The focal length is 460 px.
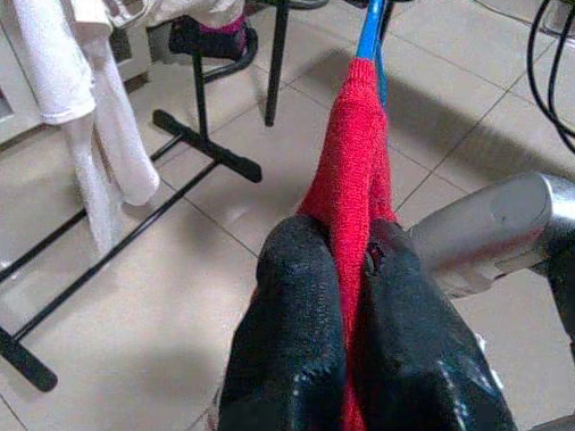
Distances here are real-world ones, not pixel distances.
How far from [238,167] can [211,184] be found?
0.080m

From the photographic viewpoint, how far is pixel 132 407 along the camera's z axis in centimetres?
84.8

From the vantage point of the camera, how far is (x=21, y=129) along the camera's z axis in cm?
113.1

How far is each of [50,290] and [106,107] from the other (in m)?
0.437

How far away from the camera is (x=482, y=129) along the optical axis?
1368mm

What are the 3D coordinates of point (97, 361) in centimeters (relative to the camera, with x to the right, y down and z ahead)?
(-36.0, 27.6, 88.6)

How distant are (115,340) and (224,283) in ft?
0.787

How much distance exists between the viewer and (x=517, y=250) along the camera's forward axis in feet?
1.272

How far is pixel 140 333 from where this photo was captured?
92.2 centimetres

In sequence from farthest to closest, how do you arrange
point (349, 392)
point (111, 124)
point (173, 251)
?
1. point (173, 251)
2. point (111, 124)
3. point (349, 392)

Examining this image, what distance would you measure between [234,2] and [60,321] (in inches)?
27.59

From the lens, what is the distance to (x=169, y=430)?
0.833 meters

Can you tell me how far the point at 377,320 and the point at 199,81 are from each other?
1.076m

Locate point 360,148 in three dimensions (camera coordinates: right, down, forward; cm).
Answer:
(1.3, -1.1, 7.8)

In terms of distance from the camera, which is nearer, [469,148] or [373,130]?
[373,130]

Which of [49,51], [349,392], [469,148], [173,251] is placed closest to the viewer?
[349,392]

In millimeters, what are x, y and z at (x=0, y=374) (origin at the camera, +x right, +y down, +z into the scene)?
(-525, 291, 859)

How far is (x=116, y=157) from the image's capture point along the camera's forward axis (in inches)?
33.13

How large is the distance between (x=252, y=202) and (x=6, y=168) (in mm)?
601

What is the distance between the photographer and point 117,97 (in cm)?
74.5

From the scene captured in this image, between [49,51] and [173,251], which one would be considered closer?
[49,51]

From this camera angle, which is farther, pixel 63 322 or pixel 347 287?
pixel 63 322

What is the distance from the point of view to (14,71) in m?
1.034
